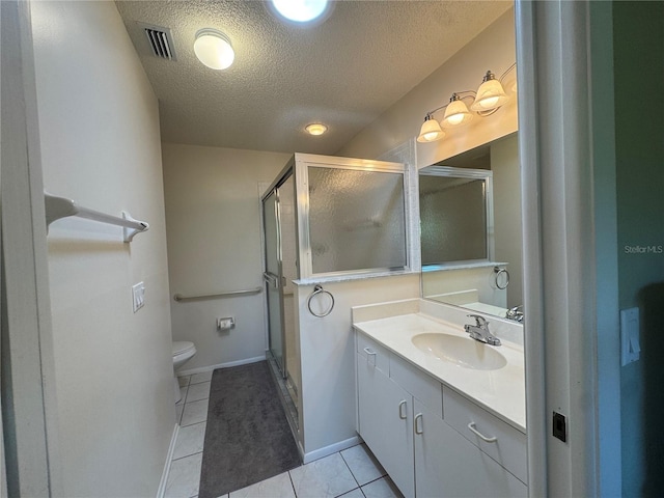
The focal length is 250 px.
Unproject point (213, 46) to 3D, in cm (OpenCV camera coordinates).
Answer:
(-64, -109, 134)

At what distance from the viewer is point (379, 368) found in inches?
56.1

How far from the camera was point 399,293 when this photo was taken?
183cm

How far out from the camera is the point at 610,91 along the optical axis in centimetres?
47

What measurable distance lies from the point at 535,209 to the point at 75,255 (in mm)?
1189

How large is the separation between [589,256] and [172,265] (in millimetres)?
3123

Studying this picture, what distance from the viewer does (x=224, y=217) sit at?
2.87 meters

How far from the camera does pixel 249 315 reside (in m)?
2.99

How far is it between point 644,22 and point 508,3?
0.96 m

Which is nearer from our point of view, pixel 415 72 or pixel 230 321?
pixel 415 72

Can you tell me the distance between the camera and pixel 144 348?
128 centimetres

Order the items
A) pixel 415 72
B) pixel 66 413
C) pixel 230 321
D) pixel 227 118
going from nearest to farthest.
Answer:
1. pixel 66 413
2. pixel 415 72
3. pixel 227 118
4. pixel 230 321

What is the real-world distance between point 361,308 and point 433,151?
3.89 feet

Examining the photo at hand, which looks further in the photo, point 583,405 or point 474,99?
point 474,99

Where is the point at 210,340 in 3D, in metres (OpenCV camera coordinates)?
(-1.37, 1.03, 2.81)

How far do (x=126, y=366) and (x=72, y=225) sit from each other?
0.64 m

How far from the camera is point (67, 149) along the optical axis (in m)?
0.73

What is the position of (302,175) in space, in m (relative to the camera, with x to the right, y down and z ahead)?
(-0.19, -0.48, 1.64)

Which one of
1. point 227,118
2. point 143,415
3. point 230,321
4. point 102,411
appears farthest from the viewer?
point 230,321

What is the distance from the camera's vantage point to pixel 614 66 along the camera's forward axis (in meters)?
0.49

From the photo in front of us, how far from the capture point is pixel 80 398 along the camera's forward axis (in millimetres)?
715

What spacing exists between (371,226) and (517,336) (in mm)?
1098

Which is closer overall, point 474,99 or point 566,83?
point 566,83
